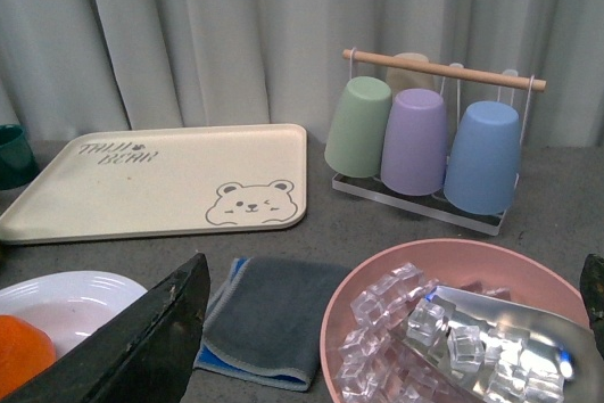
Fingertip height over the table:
28.6 cm
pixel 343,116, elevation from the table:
13.0 cm
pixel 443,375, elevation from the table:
7.9 cm
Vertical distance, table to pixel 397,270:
8.5 cm
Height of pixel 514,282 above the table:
8.1 cm
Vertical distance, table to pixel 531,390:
8.8 cm
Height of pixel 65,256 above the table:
0.0 cm
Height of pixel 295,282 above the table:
1.8 cm
